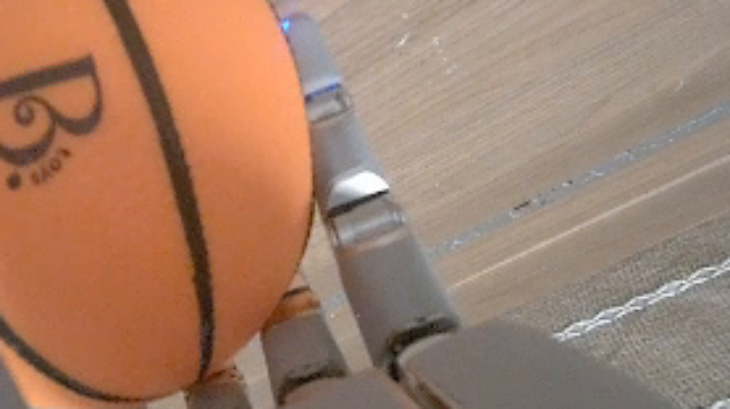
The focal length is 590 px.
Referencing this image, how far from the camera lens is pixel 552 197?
1.112ft

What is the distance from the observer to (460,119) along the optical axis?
250 mm

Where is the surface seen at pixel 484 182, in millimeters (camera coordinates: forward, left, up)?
(295, -50, 8)

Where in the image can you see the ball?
(98, 150)

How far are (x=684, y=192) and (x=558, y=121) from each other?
0.528ft

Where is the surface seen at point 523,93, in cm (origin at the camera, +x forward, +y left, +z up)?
(25.6, -5.6, 3.8)

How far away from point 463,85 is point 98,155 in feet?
0.534

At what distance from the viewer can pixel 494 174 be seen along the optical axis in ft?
0.962

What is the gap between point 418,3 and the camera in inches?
7.68

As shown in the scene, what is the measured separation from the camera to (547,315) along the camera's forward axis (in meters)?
0.485

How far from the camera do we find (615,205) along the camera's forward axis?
38.2 centimetres

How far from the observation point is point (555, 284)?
444mm

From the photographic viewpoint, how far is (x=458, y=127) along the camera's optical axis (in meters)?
0.254
